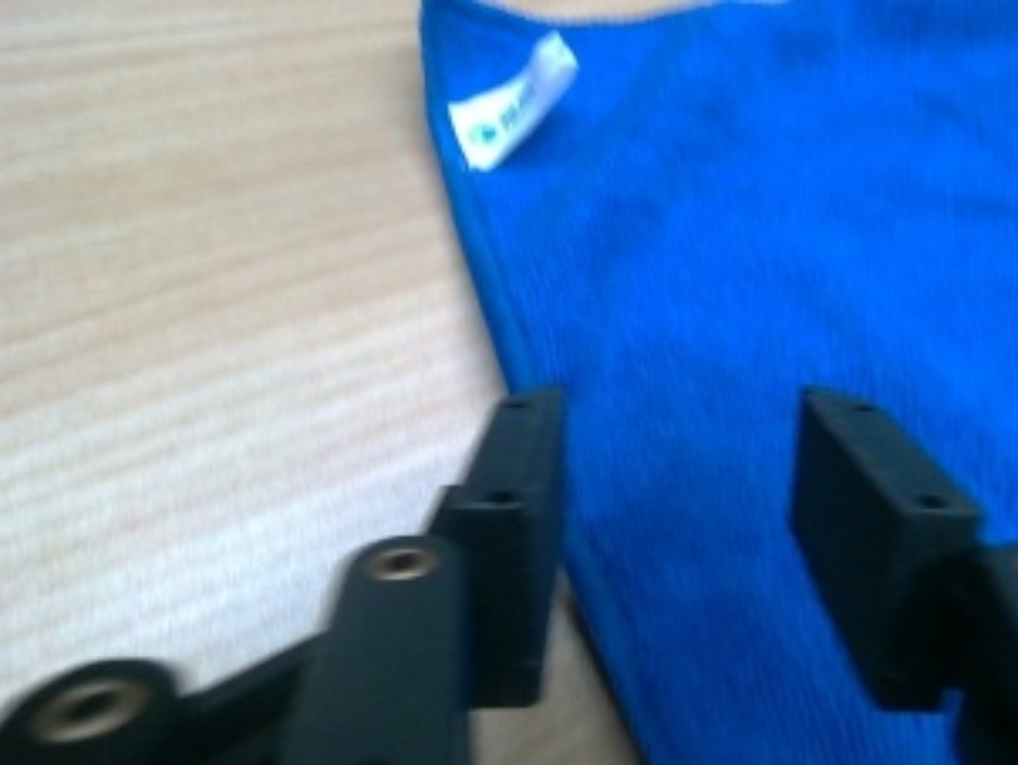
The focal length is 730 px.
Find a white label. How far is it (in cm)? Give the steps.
Location: (514, 102)
Edge pixels: (461, 143), (576, 62)
Span in the image = √((576 - 461)² + (143 - 62)²) = 141 px
Real span ≈ 3.4 cm
Depth = focal length × real span / span in the image = 730 × 3.4 / 141 = 17.6 cm
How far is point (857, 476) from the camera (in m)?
0.081
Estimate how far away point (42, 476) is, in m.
0.126
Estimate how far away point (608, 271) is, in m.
0.158
